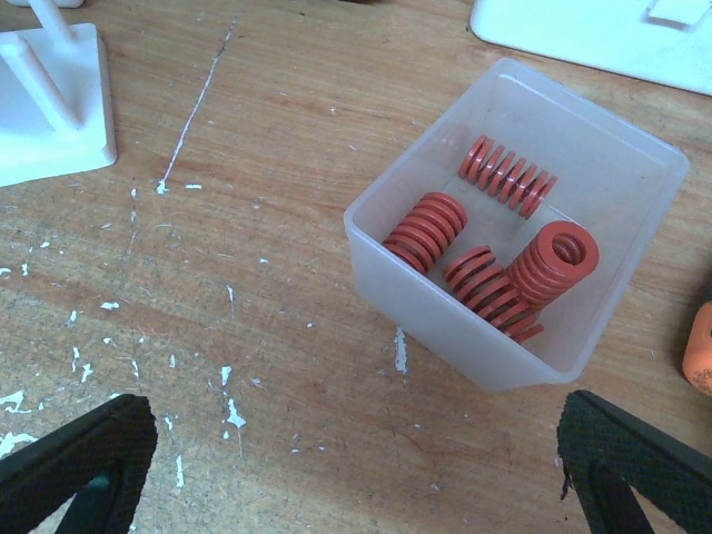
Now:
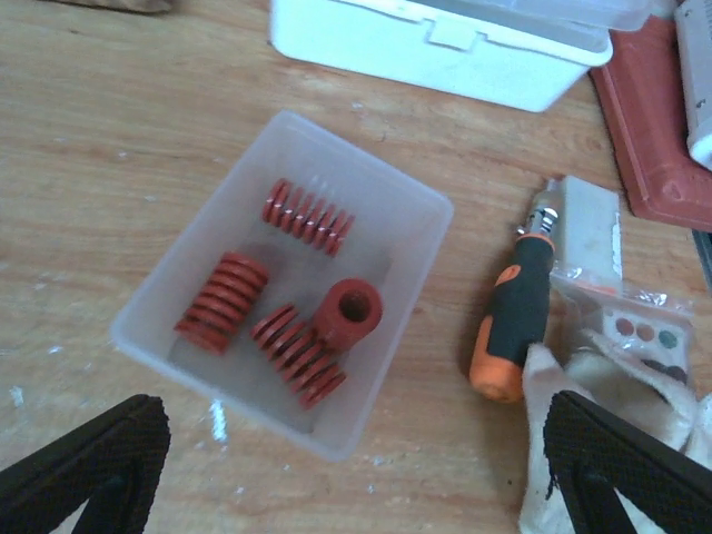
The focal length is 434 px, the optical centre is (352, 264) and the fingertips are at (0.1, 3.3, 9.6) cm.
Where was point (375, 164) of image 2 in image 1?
[600, 116]
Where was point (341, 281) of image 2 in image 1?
[554, 223]
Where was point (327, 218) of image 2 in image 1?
[528, 176]
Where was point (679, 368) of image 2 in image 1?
out of view
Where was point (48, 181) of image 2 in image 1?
[271, 125]
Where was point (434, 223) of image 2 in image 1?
[658, 183]
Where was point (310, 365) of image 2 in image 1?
[508, 308]
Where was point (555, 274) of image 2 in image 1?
out of view
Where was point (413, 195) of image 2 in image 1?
[637, 150]
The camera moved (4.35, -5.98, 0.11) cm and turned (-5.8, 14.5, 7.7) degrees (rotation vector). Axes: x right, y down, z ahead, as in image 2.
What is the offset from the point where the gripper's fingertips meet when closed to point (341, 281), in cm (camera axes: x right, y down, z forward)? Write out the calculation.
Match in image 1: (554, 223)
Lens distortion: small
Without the rotation = (554, 223) rotated by (5.8, -14.5, -7.7) degrees = (425, 165)
Parallax in y = 165 - 281 = -116 px
Pixels from centre = 165 - 264 = -99 px
Depth = (focal length · move down - pixels from centre · move ahead) / parallax = (434 · (-5.98) - (-99) · 0.11) / (-116) = (-2595.32 - (-10.89)) / (-116) = -2584.43 / (-116) = 22.3 cm
Right of the camera = (x - centre x) · depth / focal length = (341 - 352) · 22.3 / 434 = -0.6 cm
Down from the camera = (y - centre y) · depth / focal length = (281 - 264) · 22.3 / 434 = 0.9 cm
From the fingertips = (right, down, depth) - fingertips = (-0.6, 0.9, 22.3) - (0.1, 3.3, 9.6) = (-0.7, -2.4, 12.7) cm
Between the fingers? no
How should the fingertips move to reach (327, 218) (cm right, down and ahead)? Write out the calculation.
Match in image 1: (528, 176)
Lens distortion: small
Without the rotation = (528, 176) rotated by (5.8, -14.5, -7.7) degrees = (398, 121)
Parallax in y = 121 - 218 = -97 px
Pixels from centre = 121 - 264 = -143 px
Depth = (focal length · move down - pixels from centre · move ahead) / parallax = (434 · (-5.98) - (-143) · 0.11) / (-97) = (-2595.32 - (-15.73)) / (-97) = -2579.59 / (-97) = 26.6 cm
Right of the camera = (x - centre x) · depth / focal length = (327 - 352) · 26.6 / 434 = -1.5 cm
Down from the camera = (y - centre y) · depth / focal length = (218 - 264) · 26.6 / 434 = -2.8 cm
From the fingertips = (right, down, depth) - fingertips = (-1.5, -2.8, 26.6) - (0.1, 3.3, 9.6) = (-1.6, -6.1, 17.0) cm
Between the fingers? no
